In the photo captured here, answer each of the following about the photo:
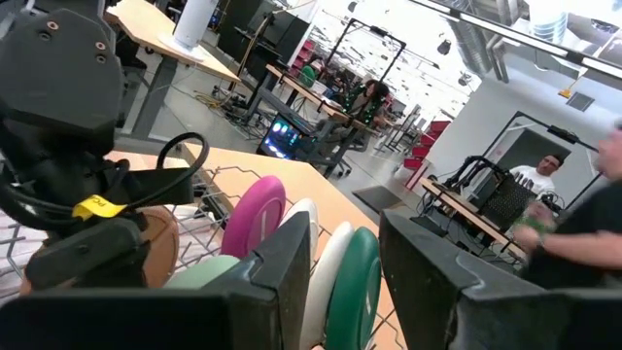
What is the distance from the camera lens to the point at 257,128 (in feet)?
11.739

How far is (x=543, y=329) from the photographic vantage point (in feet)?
0.130

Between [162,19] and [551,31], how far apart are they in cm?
368.6

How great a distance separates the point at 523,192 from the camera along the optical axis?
262.2 centimetres

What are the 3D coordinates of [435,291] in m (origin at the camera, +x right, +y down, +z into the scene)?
(0.027, 0.025, 0.066)

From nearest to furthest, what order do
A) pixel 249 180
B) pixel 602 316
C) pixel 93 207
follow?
pixel 602 316 → pixel 93 207 → pixel 249 180

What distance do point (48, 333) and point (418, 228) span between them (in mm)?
80

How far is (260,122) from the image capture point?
3671mm

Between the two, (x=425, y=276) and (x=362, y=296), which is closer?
(x=425, y=276)

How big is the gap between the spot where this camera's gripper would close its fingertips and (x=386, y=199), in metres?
4.137

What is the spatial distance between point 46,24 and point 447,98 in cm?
532.9

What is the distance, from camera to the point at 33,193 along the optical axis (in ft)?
0.700

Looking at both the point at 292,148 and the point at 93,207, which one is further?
the point at 292,148

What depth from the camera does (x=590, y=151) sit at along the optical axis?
3.057m

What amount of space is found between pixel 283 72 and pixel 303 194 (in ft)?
8.315

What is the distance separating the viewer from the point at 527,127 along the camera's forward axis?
336.5cm

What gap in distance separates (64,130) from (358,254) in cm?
39.5

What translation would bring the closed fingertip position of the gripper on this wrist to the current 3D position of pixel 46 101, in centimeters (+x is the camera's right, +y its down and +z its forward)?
(-16.1, -5.8, 6.6)

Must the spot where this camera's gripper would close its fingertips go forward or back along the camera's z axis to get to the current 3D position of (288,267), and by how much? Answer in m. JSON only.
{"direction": "back", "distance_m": 0.038}

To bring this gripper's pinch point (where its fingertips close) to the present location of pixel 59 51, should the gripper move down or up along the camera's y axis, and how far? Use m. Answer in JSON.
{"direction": "up", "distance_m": 0.090}

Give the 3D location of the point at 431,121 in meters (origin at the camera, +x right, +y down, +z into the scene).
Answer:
(1.922, -0.820, 5.007)

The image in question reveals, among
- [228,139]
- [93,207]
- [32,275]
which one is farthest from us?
[228,139]

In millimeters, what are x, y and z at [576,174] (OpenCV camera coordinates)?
(2668, 25, 3106)

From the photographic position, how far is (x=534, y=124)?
331.3cm

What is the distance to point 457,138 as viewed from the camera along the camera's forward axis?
4.507m

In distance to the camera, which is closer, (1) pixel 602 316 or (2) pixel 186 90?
(1) pixel 602 316

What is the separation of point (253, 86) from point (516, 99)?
344.2cm
